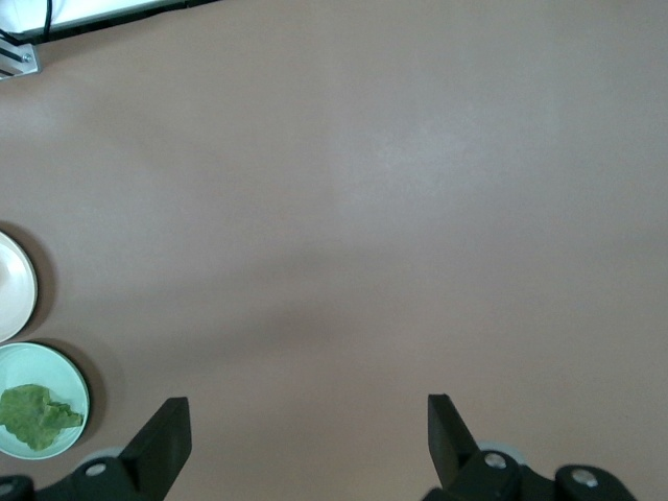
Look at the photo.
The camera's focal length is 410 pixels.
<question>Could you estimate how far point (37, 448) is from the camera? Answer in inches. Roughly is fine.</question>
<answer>26 inches.</answer>
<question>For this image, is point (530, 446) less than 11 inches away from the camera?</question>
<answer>No.</answer>
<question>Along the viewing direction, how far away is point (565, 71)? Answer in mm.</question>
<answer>560 millimeters.</answer>
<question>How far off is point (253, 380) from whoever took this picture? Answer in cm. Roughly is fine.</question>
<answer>65 centimeters.</answer>
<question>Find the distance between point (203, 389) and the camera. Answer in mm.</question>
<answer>662 millimeters.</answer>
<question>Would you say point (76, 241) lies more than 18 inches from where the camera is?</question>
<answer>Yes.</answer>
